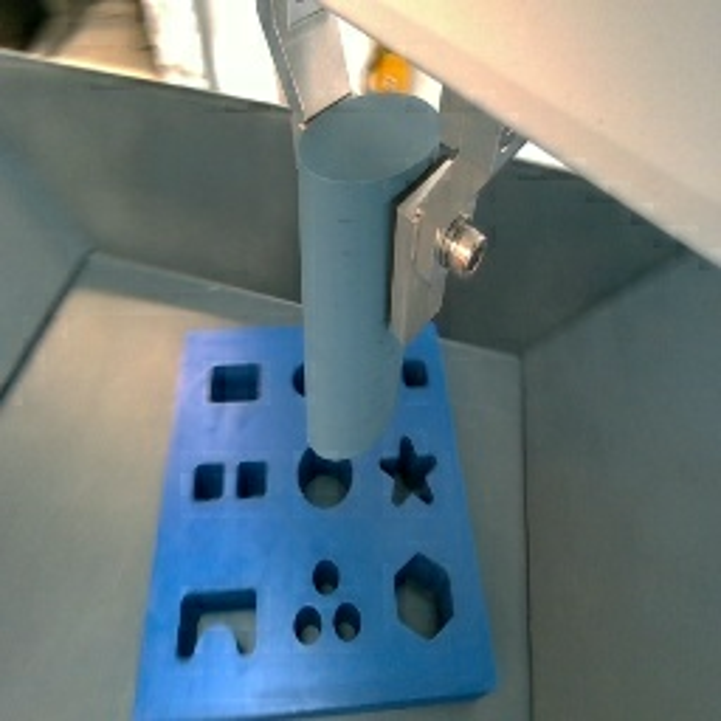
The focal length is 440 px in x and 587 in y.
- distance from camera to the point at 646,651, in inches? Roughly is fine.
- Depth: 11 in.
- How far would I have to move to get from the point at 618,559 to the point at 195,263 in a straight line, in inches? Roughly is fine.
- Roughly 17 in in a straight line.
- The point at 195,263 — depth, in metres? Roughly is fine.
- The point at 195,263 sits about 0.47 m away.
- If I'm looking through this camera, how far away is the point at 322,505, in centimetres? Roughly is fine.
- Looks like 37 cm.
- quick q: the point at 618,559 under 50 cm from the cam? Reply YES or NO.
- YES.
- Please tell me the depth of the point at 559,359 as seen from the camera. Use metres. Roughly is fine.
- It's roughly 0.42 m from the lens.
